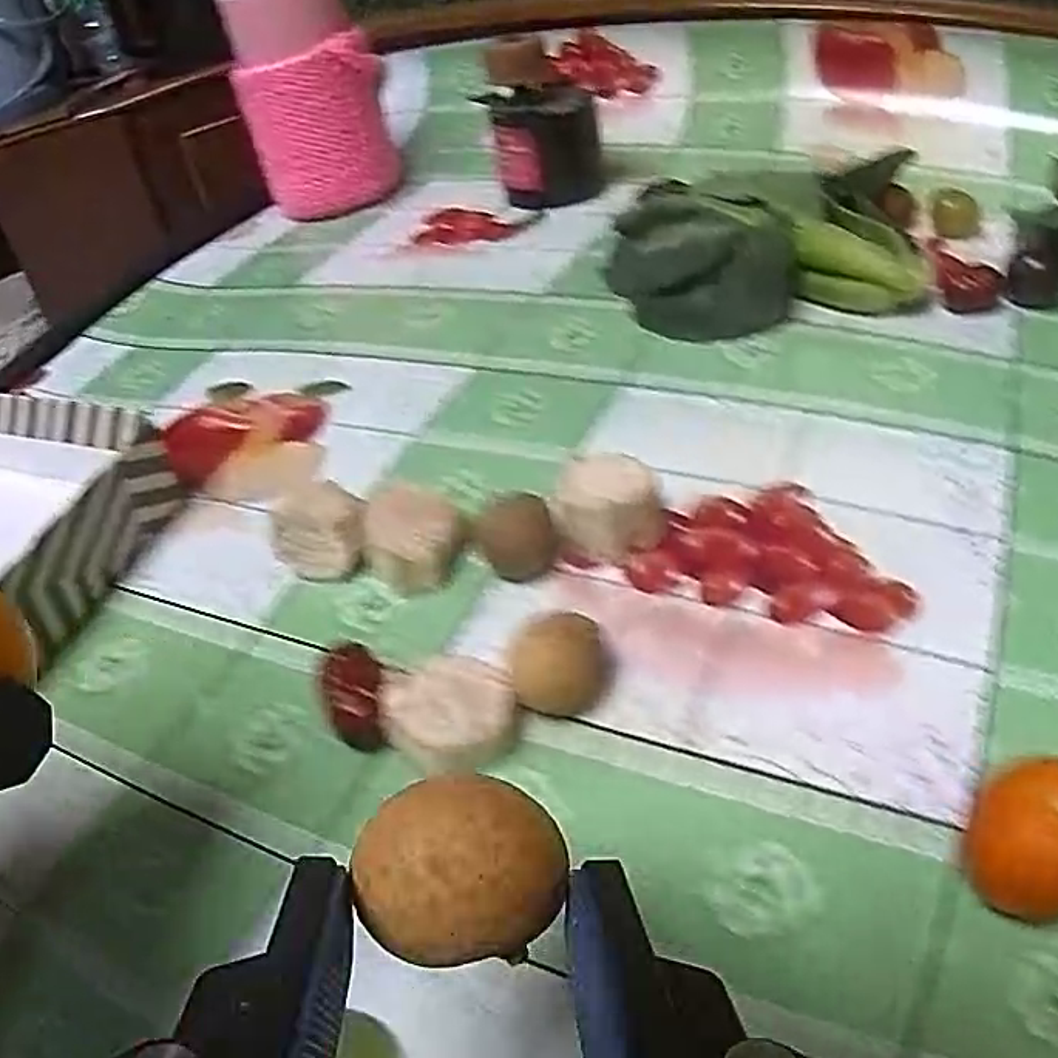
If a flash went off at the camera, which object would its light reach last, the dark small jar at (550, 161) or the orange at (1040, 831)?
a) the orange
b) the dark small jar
b
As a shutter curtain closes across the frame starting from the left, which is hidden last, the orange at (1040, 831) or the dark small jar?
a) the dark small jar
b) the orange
b
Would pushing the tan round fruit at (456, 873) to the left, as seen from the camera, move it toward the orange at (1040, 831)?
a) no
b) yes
a
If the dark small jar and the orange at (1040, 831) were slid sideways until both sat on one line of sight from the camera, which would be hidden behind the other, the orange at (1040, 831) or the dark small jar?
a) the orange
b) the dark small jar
b
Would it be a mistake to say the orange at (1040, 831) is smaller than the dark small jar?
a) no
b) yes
a
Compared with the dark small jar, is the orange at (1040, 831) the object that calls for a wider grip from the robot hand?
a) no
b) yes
a
